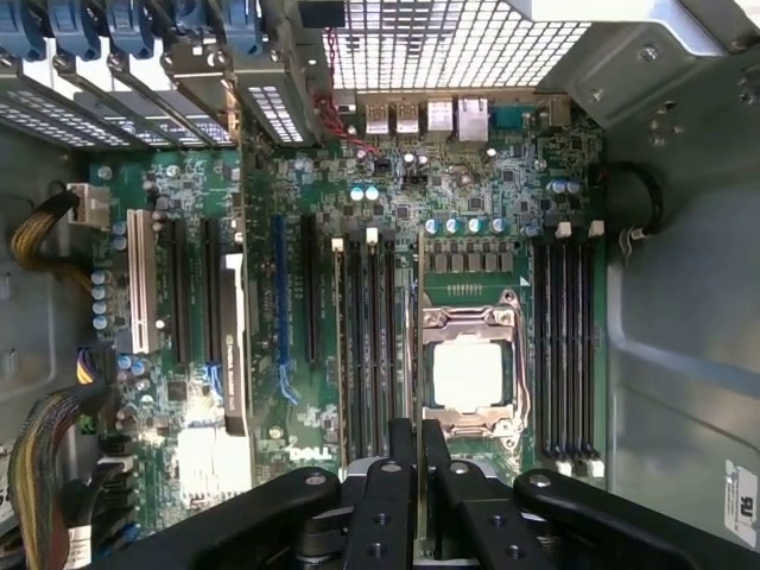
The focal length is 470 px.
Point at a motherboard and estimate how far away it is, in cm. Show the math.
Position in the image: (293, 299)
Endpoints: (112, 345), (604, 289)
Size in pixels = sqrt((604 - 112)**2 + (345 - 289)**2) = 495 px
Actual size ~ 31.1 cm
Distance = focal length * actual size / size in pixels = 470 * 31.1 / 495 = 29.5 cm
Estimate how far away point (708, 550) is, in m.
0.07
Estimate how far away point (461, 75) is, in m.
0.24
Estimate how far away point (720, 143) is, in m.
0.20
